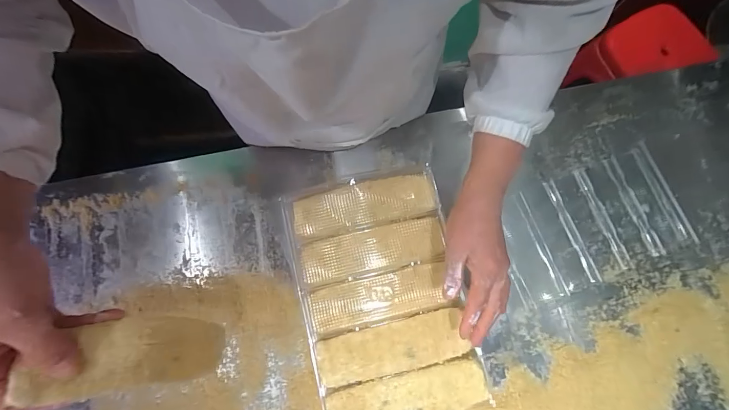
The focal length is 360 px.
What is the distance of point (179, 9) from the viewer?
23.4 centimetres

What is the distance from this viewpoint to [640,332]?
0.591 meters

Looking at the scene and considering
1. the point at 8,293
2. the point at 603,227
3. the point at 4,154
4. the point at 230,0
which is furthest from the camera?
the point at 603,227

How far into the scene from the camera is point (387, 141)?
0.653m

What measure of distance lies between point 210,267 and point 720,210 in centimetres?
89.2

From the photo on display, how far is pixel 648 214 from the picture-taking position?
635 millimetres

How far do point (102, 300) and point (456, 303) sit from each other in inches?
22.24

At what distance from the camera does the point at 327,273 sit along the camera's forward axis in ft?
1.541

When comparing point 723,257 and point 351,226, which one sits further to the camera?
point 723,257

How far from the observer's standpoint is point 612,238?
62.6 cm

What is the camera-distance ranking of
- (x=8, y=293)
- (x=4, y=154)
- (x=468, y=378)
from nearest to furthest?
(x=8, y=293)
(x=4, y=154)
(x=468, y=378)

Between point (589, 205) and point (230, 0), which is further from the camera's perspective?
point (589, 205)

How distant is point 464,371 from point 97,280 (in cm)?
59.3

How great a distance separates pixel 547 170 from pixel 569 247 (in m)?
0.140

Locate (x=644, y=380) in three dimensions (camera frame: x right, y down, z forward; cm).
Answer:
(44.3, 27.6, 57.6)

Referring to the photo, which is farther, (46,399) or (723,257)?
(723,257)

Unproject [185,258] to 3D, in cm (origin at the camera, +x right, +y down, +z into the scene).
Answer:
(-30.0, 8.9, 61.1)

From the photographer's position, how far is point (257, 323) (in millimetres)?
584

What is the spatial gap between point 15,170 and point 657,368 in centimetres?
86.4

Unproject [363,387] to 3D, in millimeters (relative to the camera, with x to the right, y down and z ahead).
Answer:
(-1, 217, 433)

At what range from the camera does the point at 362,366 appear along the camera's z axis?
430 millimetres

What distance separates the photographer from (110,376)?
0.286 meters

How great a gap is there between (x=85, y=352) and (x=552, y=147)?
70.7 cm
